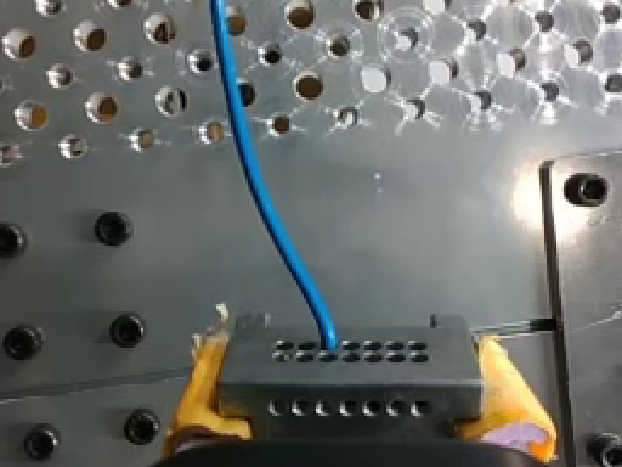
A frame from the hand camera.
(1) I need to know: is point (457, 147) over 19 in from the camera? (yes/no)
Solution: no
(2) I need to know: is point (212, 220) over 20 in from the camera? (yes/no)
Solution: no
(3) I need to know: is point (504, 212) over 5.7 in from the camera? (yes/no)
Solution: yes
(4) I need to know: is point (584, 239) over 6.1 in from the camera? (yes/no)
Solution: yes
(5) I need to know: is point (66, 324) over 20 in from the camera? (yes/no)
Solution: no
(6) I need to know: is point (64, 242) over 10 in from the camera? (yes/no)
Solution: no
